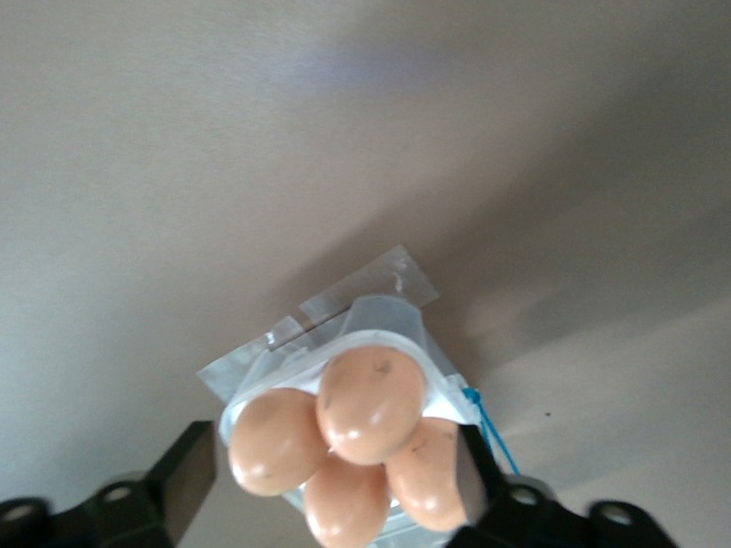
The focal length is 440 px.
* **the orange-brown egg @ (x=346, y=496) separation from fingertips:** 2.9 cm
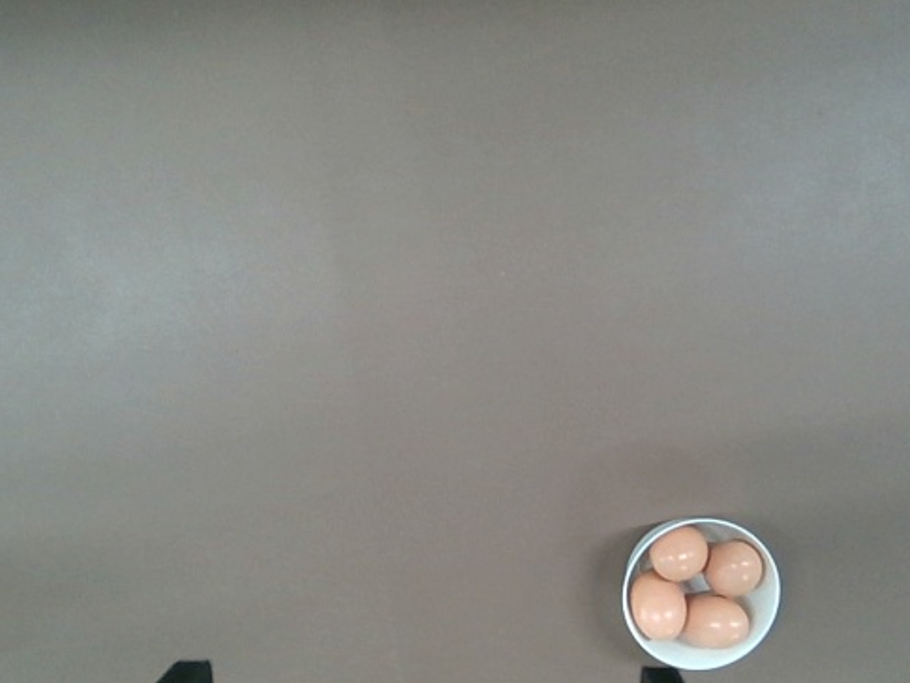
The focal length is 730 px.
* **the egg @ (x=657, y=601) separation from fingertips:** 41.4 cm
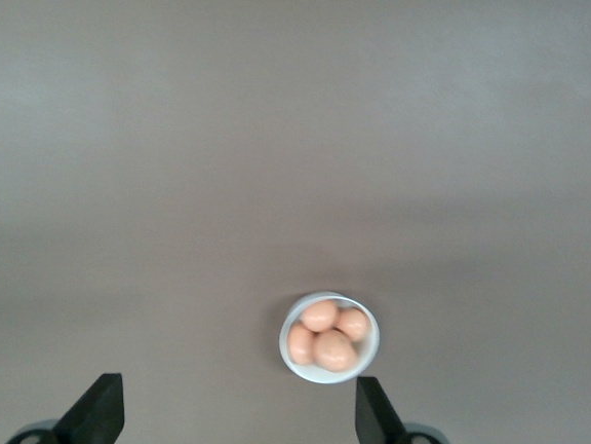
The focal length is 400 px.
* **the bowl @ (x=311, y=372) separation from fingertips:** 35.8 cm
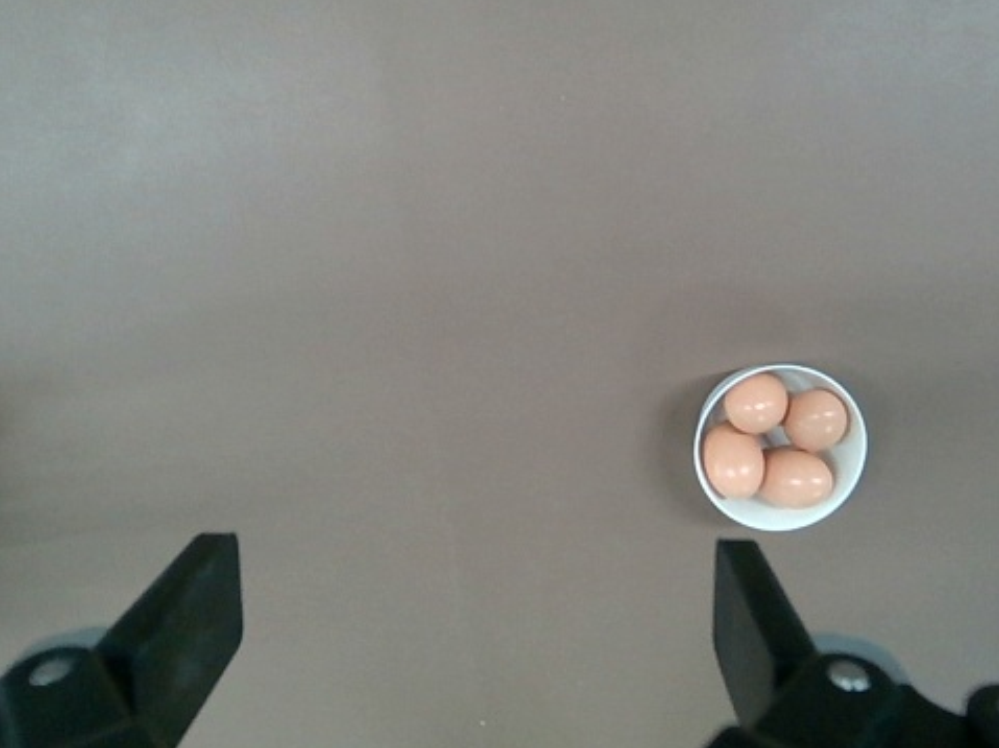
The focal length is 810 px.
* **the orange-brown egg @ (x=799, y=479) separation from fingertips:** 44.3 cm
